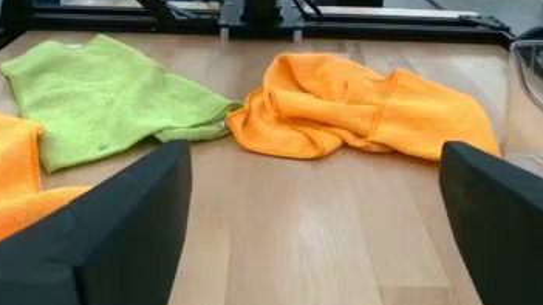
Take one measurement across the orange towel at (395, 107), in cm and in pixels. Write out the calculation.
Actual size ≈ 22.9 cm
Edges: (245, 104), (482, 109)
Size in pixels = √((482 - 245)² + (109 - 104)²) = 237 px
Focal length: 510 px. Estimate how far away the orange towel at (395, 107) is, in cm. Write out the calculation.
Depth = focal length × actual size / size in pixels = 510 × 22.9 / 237 = 49.3 cm
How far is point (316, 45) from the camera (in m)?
0.72
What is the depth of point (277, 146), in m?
0.45
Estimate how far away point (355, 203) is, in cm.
38.6
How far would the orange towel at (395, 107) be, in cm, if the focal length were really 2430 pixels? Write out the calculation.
Depth = focal length × actual size / size in pixels = 2430 × 22.9 / 237 = 234.8 cm
